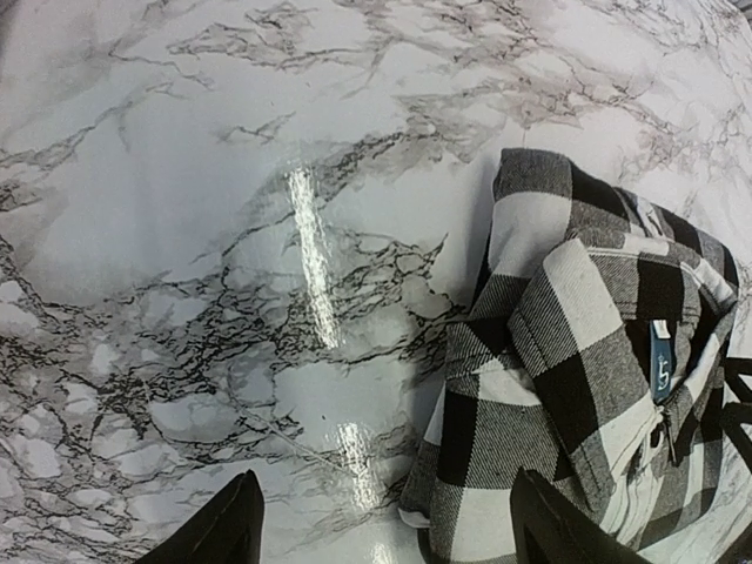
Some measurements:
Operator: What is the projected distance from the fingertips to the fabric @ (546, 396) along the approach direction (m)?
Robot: 0.042
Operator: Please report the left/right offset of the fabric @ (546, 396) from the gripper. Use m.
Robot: right by 0.058
